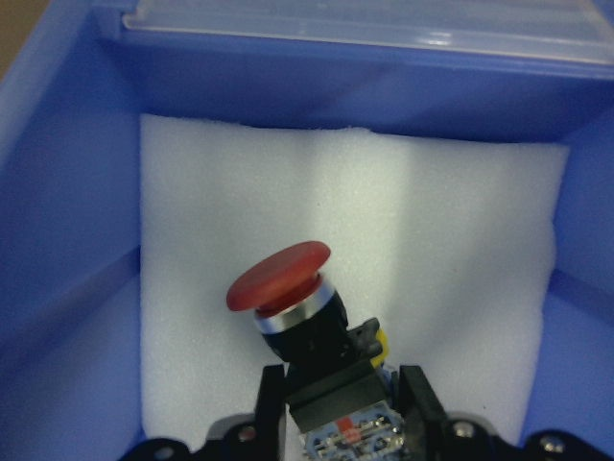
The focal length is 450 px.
max dimension of the red button at column 286, row 278 = 0.04 meters
measured distance the red button at column 286, row 278 to the foam at column 436, row 226 = 0.07 meters
